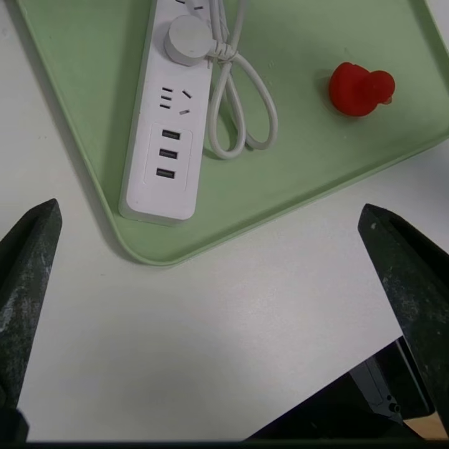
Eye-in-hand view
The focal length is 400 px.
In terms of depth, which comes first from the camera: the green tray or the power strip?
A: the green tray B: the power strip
B
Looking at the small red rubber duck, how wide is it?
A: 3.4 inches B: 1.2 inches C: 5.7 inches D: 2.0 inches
D
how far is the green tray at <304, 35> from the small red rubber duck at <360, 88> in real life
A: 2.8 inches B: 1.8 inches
A
